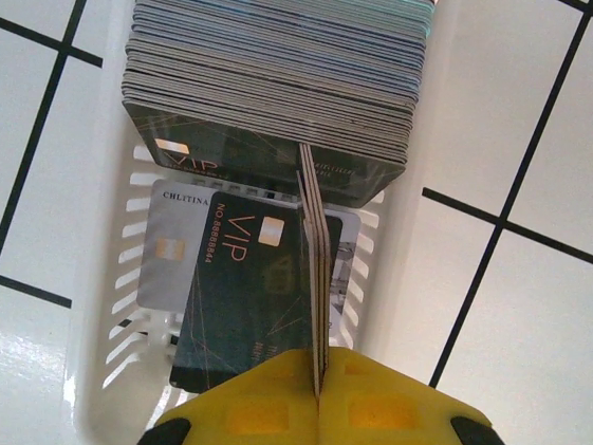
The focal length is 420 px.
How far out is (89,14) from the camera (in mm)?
168

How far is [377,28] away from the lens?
0.118 metres

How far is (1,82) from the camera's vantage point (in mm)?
170

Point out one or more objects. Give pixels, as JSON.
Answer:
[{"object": "tray", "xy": [102, 386]}]

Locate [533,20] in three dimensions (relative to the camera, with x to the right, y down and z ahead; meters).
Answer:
(0.102, -0.087, 0.175)

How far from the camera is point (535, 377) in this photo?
192 mm

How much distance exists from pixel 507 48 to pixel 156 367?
206 millimetres

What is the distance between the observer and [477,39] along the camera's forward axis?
175mm

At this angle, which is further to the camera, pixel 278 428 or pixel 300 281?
pixel 300 281

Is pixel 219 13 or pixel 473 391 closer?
pixel 219 13

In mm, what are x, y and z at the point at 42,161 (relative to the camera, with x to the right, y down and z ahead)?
(-105, -25, 174)

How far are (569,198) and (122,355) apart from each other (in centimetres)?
21.0

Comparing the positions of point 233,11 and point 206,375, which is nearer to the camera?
point 233,11

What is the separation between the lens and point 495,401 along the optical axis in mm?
193

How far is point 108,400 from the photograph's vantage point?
16.1cm

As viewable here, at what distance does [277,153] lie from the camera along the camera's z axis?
0.437 feet

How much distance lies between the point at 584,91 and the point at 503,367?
0.426 feet
